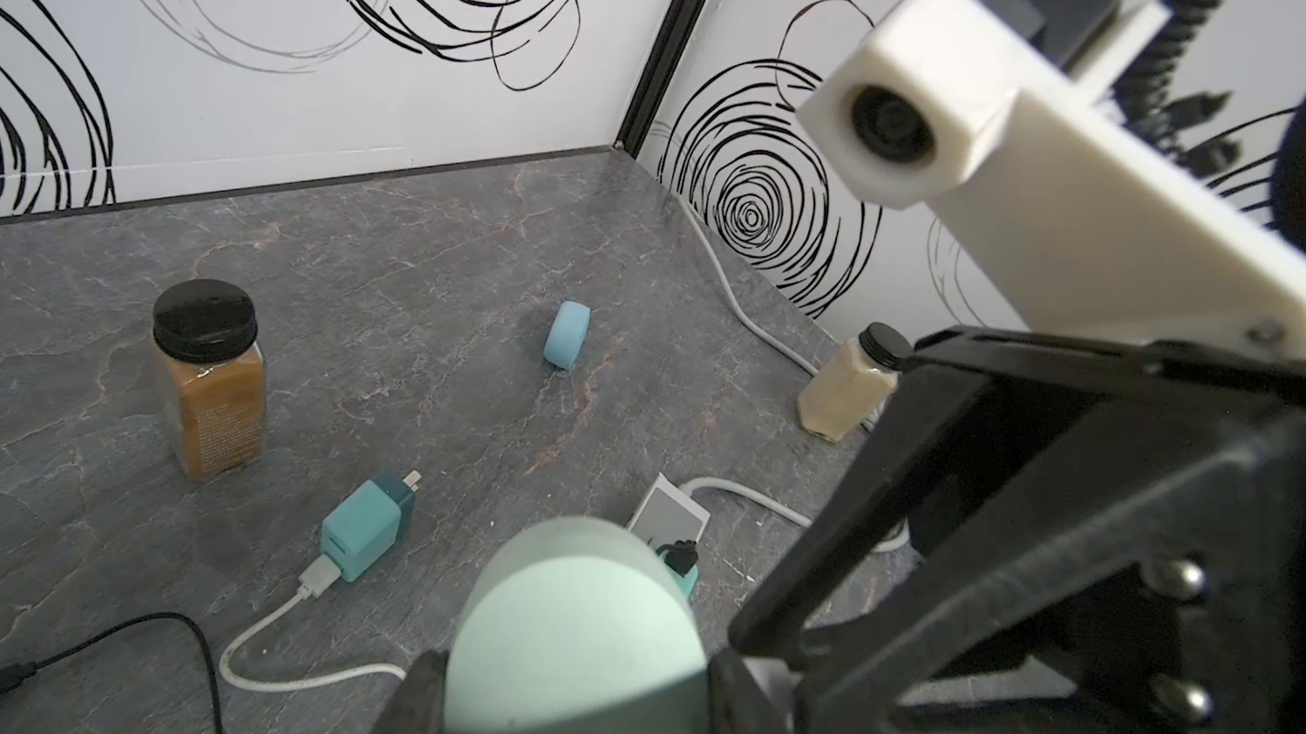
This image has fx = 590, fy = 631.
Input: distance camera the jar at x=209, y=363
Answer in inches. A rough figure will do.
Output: Looks like 11 inches.
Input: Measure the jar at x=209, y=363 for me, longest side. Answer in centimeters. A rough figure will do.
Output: About 11 centimeters.
